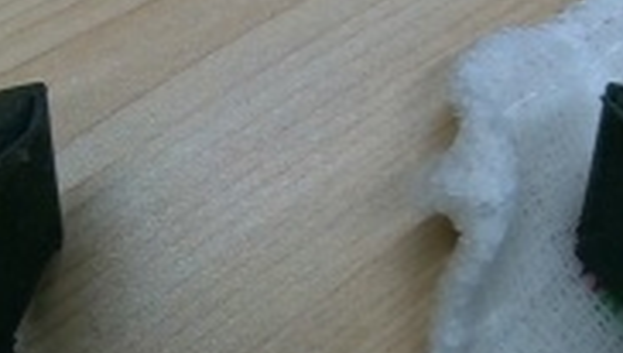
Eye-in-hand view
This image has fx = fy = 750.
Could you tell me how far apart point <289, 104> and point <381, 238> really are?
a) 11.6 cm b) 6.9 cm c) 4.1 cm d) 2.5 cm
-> d
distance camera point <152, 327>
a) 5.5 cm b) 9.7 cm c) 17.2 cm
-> b
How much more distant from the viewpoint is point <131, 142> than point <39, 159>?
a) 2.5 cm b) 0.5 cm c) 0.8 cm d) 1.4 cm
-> a
